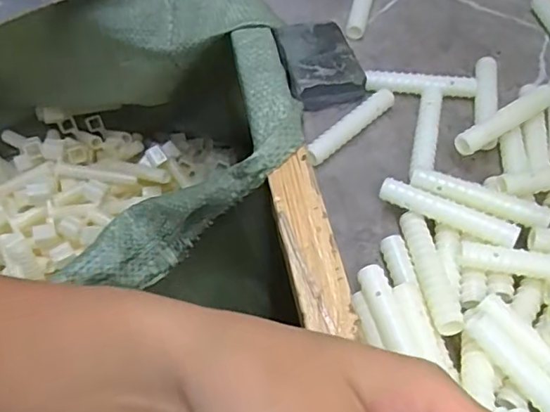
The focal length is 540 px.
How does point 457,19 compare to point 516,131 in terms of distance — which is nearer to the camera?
point 516,131

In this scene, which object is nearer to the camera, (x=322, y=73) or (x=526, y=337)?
(x=526, y=337)

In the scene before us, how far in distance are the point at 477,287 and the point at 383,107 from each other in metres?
0.144

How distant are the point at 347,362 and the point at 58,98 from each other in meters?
0.522

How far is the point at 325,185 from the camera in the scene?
352 mm

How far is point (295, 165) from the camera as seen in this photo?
32.9cm

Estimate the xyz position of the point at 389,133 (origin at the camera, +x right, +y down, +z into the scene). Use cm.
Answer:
(8.0, -5.1, 37.4)

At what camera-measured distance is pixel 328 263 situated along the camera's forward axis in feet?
0.953

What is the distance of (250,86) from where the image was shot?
0.367m

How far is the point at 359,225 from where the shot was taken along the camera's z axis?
0.333 metres

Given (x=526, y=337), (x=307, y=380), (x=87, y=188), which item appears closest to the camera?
(x=307, y=380)

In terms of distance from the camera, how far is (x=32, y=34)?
46.7 cm

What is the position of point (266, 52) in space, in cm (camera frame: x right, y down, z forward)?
(-0.6, -11.0, 38.2)

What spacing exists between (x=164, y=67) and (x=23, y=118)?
31.1 cm

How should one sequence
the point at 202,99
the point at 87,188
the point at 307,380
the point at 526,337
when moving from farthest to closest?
the point at 202,99 > the point at 87,188 > the point at 526,337 > the point at 307,380

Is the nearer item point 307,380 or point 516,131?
point 307,380

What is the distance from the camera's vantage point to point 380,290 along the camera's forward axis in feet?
0.906

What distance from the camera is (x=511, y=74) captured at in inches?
15.64

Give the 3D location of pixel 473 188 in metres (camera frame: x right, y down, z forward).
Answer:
(0.116, -0.010, 0.312)

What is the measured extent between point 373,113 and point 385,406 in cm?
25.1

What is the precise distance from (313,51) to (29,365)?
27.8cm

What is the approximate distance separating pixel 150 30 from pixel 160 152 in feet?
0.596

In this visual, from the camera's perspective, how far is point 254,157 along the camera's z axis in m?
0.325
